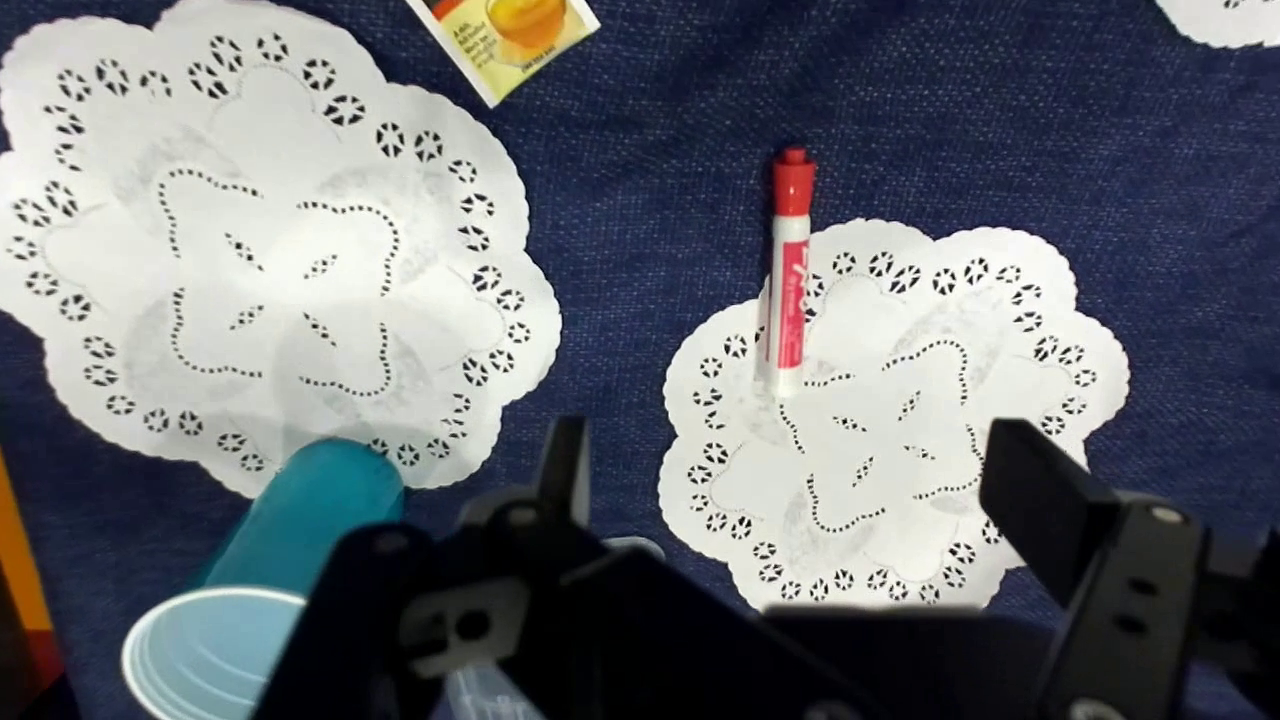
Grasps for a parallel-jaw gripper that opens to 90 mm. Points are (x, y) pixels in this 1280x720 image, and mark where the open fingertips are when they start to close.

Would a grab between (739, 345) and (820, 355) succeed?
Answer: Yes

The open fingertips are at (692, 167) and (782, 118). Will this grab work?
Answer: No

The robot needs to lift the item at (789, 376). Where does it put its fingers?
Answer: [[743, 278], [822, 274]]

